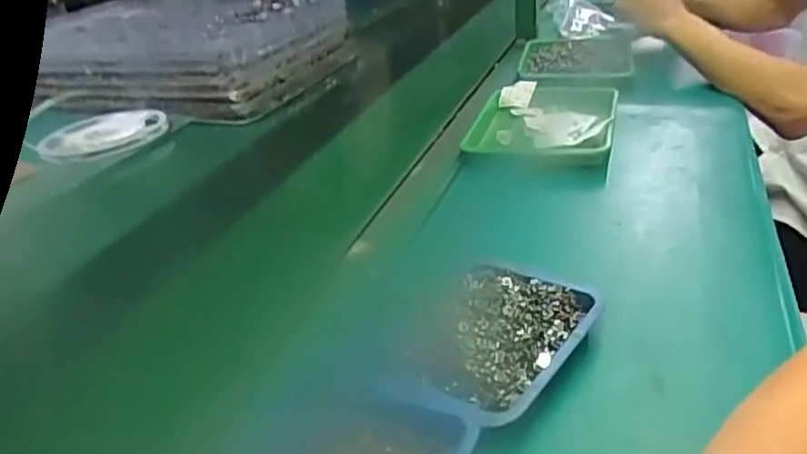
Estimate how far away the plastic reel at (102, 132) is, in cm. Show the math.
Opposite edges: (36, 151), (168, 119)
Real size ≈ 20.0 cm
Size in pixels = √((168 - 36)² + (151 - 119)²) = 136 px
Focal length ≈ 640 px
Distance = focal length × real size / size in pixels = 640 × 20.0 / 136 = 94.1 cm
